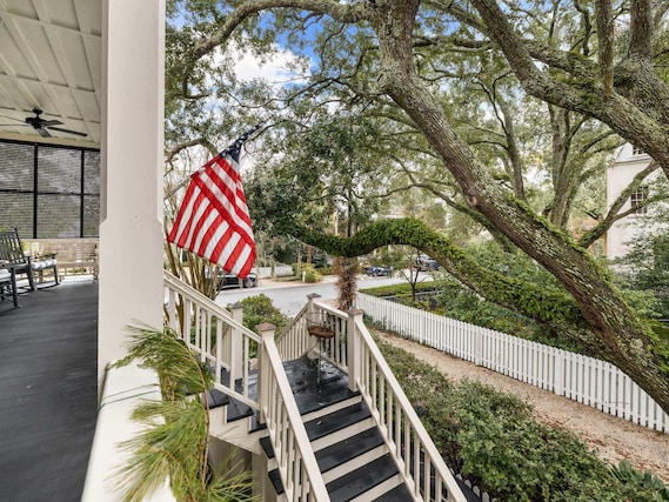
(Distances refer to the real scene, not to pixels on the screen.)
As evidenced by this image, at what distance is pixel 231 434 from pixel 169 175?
221 inches

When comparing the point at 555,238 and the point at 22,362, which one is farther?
the point at 555,238

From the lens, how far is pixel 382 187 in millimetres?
8818

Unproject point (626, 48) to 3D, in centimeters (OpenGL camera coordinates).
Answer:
(432, 299, -449)

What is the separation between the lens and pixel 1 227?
17.8ft

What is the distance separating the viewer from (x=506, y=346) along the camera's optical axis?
6.87 metres

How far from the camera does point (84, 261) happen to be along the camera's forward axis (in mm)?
6503

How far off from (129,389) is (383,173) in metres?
7.85

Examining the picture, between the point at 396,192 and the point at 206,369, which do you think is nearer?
the point at 206,369

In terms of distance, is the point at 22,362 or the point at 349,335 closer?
the point at 22,362

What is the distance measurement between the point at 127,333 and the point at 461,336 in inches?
305

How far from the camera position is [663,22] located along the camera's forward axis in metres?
5.02

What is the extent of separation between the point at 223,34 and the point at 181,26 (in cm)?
95

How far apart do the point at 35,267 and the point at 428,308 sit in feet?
33.5

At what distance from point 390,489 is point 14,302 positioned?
4.83 meters

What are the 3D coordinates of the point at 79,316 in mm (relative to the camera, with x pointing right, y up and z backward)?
(-2783, -718, -3437)

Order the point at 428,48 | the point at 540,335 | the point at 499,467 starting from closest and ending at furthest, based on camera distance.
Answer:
the point at 499,467 → the point at 428,48 → the point at 540,335

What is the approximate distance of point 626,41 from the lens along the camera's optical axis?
4556 millimetres

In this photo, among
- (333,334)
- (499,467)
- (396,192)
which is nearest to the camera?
(499,467)

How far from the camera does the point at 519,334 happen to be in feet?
26.6

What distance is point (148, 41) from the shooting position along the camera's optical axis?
146 cm

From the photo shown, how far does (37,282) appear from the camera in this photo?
5.58m

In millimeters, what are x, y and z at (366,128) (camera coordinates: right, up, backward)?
(543, 2055, -5181)
